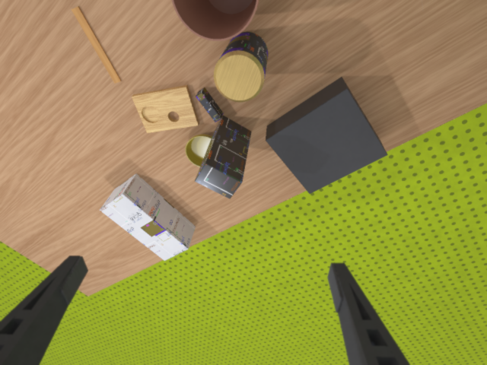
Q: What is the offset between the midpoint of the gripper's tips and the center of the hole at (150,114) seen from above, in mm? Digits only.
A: 239
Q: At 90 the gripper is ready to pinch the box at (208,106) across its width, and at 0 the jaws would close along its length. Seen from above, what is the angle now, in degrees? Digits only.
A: 56
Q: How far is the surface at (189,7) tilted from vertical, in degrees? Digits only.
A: 2
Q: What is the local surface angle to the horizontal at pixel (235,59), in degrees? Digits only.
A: 0
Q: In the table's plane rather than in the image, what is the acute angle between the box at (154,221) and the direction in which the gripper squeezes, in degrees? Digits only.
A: 51
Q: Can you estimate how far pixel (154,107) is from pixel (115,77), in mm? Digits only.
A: 79
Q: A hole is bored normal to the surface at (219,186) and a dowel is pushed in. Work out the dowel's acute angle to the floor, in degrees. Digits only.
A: 90
